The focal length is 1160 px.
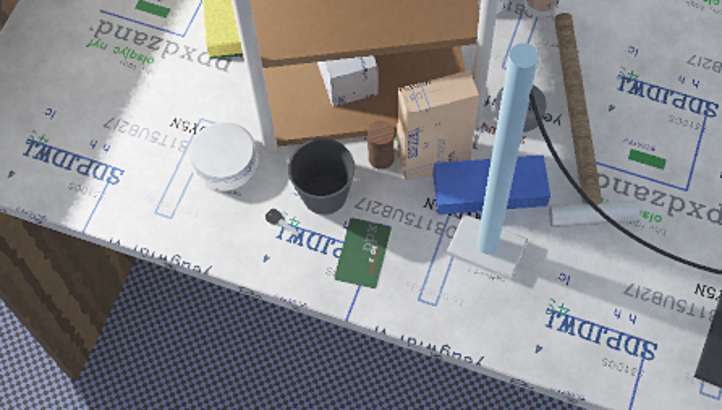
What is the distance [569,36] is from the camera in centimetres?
154.6

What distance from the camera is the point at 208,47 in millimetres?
1545

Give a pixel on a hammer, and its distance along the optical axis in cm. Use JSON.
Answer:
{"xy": [583, 143], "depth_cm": 147.8}

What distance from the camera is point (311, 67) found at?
154.6cm

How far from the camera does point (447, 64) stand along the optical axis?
60.78 inches

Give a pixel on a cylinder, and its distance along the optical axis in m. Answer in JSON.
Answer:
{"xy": [381, 145], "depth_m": 1.435}

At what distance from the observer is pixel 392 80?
5.037ft

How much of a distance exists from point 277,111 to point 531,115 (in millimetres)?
332

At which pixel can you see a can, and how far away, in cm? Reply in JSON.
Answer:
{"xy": [224, 156], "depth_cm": 147.1}

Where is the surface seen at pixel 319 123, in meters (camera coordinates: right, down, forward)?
(-0.054, -0.105, 1.510)

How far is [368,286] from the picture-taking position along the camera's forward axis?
1430mm

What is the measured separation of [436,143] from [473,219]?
0.110 meters

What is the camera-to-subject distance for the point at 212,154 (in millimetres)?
1472

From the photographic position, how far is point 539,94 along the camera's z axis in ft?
4.976

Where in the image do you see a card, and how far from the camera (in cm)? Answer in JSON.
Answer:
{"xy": [363, 253], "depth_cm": 144.8}

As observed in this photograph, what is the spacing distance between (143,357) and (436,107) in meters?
1.192

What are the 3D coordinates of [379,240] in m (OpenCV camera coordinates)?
(0.023, 0.044, 1.455)
